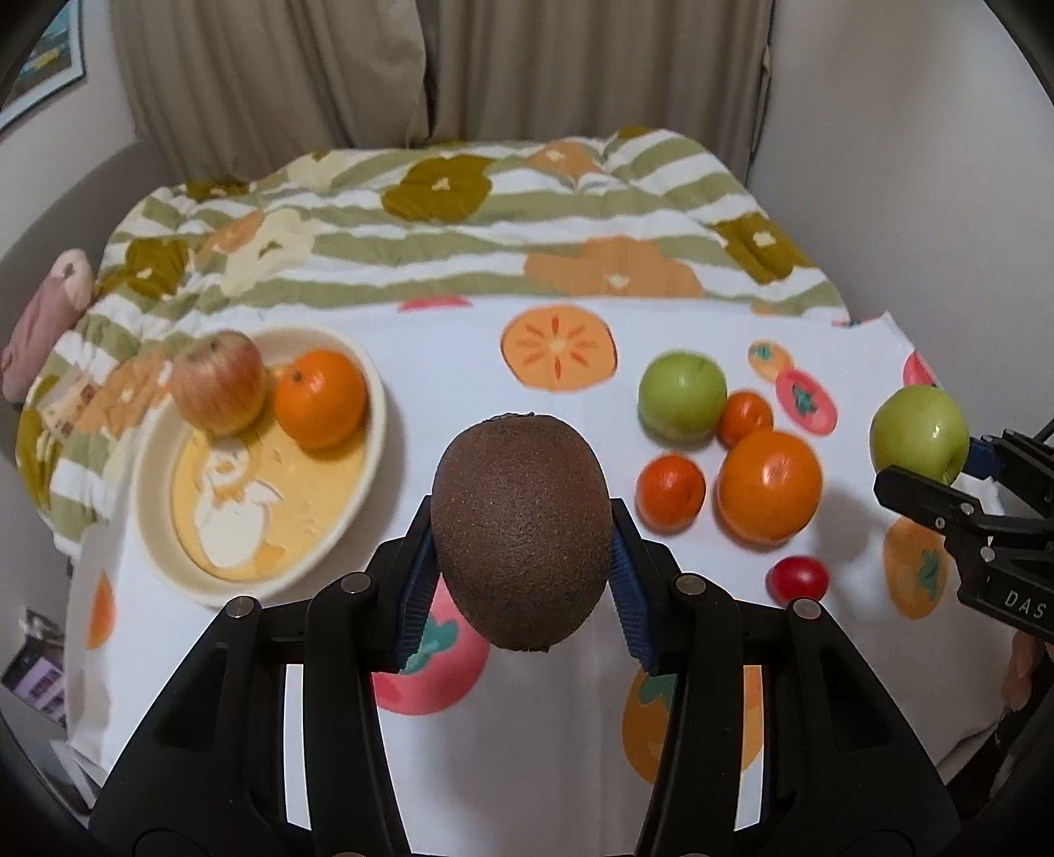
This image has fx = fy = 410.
Q: From this photo, how wide is the kiwi, in millimeters?
A: 45
Q: Depth reading at the apple at (682, 394), in millimeters?
A: 210
